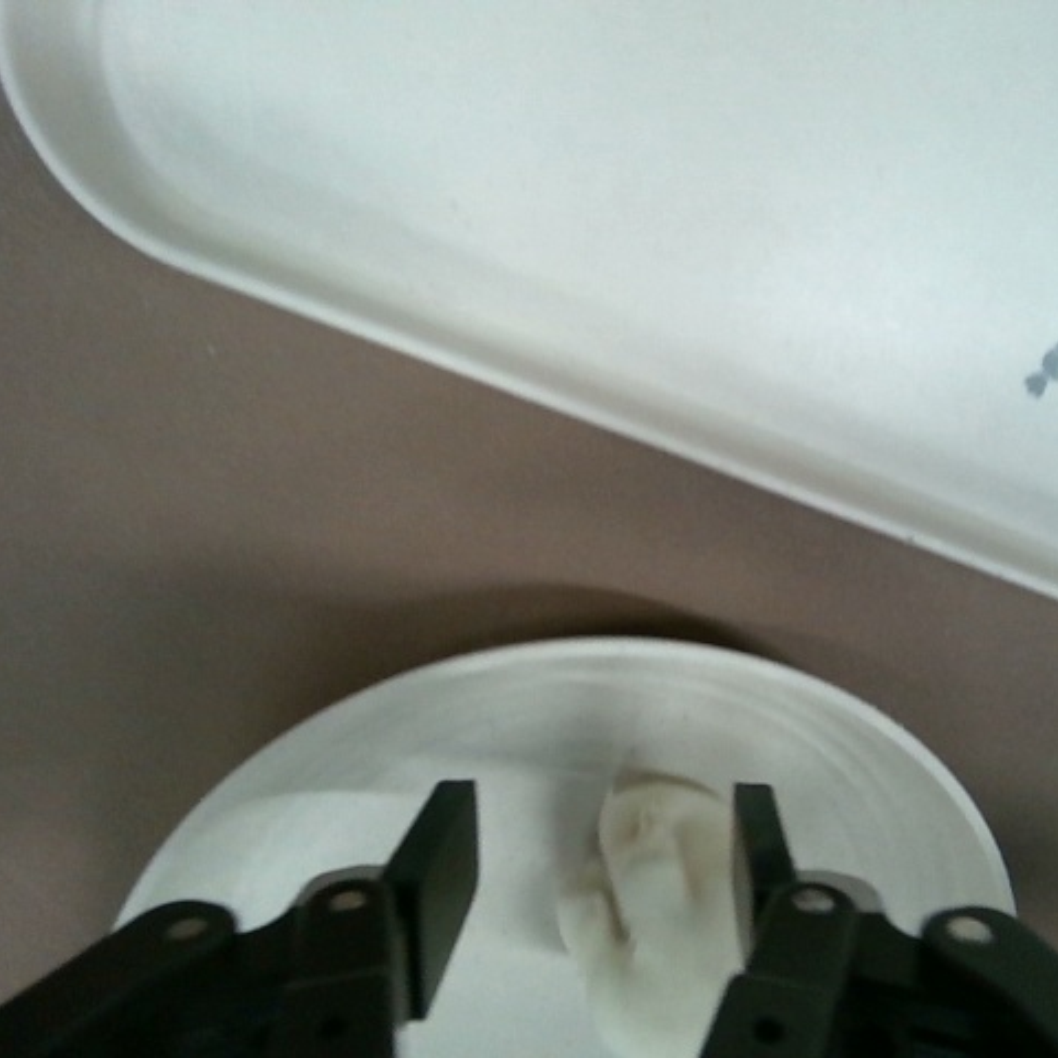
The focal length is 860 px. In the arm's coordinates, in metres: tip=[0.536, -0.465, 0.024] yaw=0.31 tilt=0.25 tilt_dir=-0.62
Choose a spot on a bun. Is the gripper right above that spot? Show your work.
Bun: at (662, 882)
Spot straight below the gripper: (598, 841)
Gap right in the image ≈ 0.011 m
Gap up in the image ≈ -0.005 m
Image right, in the arm's axes = (cos(yaw), sin(yaw)) = (cos(0.31), sin(0.31)) = (0.952, 0.305)
Image up, in the arm's axes = (-sin(yaw), cos(yaw)) = (-0.305, 0.952)
Move = gap right · image right + gap up · image up = 0.011 · (0.952, 0.305) + (-0.005) · (-0.305, 0.952) = (0.012, -0.001) m
New position = tip + move = (0.536, -0.465) + (0.012, -0.001) = (0.548, -0.466) m
Distance to move = √(0.012² + (-0.001)²) = 0.012 m
Lined up (within 0.02 m)? 0.012 < 0.02, so yes
